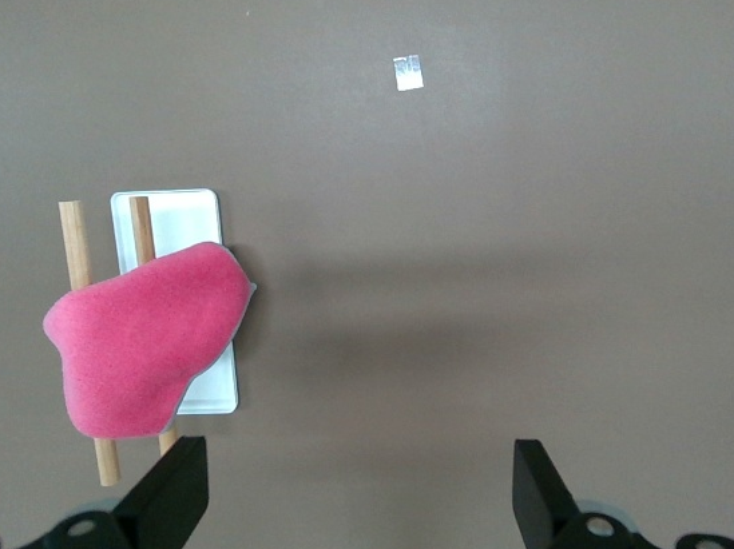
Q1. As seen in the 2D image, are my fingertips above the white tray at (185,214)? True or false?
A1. False.

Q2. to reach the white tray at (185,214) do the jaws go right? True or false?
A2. False.

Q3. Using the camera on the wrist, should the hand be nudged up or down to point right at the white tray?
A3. Up.

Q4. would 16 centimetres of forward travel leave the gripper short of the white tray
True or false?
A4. True.

